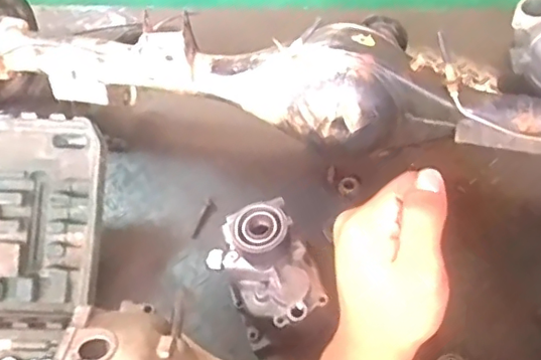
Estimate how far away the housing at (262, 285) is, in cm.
82.0
